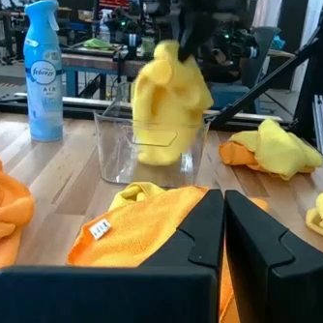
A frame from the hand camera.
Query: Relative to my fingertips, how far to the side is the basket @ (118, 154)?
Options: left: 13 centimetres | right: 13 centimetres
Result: left: 13 centimetres
